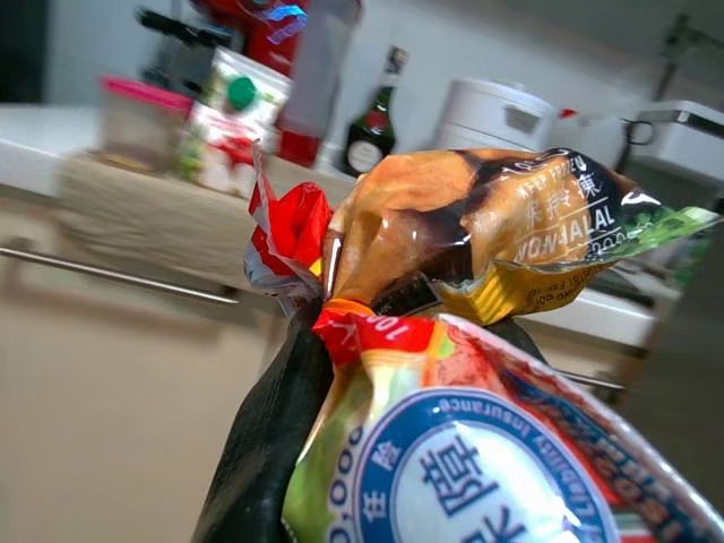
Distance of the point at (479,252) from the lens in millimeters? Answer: roughly 66 millimeters
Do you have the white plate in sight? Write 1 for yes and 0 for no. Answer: 0
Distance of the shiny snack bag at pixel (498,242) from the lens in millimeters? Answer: roughly 68 millimeters
